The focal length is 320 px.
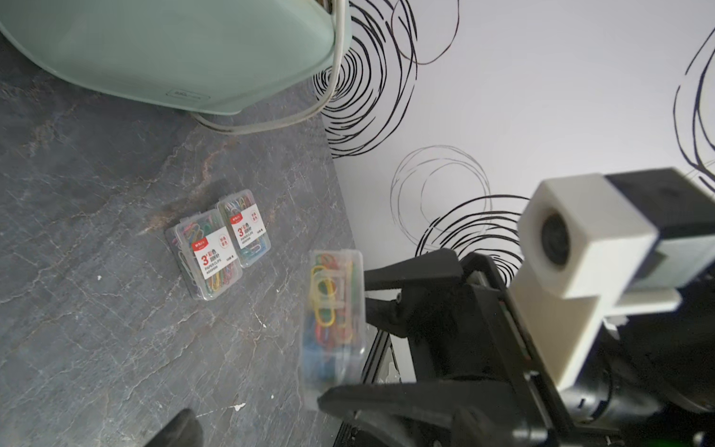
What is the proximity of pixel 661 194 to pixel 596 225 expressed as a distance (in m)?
0.024

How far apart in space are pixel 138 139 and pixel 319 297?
0.759ft

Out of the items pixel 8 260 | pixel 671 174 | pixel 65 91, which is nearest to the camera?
pixel 671 174

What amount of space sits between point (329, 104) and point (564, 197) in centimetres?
61.3

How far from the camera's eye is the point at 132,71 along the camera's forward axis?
0.209 meters

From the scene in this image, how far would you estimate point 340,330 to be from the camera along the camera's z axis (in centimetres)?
12.7

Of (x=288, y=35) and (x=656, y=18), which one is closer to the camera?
(x=288, y=35)

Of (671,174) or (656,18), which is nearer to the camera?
(671,174)

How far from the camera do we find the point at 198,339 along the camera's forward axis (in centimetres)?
27.6

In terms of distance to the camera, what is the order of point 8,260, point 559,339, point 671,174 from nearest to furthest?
point 671,174 < point 559,339 < point 8,260

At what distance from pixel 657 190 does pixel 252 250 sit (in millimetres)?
307

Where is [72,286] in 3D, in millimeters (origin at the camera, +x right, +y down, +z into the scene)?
(-191, 39, 193)

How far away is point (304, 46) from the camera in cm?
24.9

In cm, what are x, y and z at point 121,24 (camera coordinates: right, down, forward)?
(-13.5, -10.6, 17.4)

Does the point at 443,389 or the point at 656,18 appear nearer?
the point at 443,389

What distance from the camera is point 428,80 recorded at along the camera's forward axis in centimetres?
61.6

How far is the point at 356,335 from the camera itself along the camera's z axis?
0.128 meters

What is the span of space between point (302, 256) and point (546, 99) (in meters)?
0.474

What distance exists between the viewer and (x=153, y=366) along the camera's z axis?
233 mm

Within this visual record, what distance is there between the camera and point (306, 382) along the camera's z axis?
131mm

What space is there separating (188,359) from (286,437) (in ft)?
0.586

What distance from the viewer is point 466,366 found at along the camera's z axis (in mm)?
170

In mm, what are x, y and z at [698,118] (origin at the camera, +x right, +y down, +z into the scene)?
(502, -145, 536)
